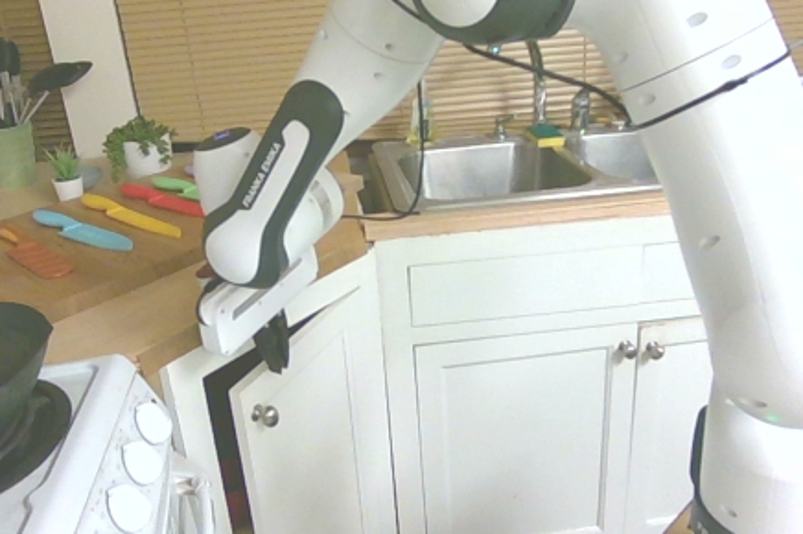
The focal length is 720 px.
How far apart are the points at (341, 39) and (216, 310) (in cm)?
38.5
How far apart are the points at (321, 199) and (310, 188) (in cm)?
10.9
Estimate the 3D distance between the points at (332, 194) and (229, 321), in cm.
21.2
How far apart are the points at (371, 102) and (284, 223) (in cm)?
15.1
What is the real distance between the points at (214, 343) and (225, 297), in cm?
6.1
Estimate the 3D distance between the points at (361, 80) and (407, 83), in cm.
4.8
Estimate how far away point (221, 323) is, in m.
0.884
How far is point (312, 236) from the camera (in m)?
0.804
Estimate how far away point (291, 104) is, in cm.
66.5
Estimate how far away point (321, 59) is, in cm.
66.1
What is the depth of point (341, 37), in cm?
64.6
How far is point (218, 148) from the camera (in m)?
0.823
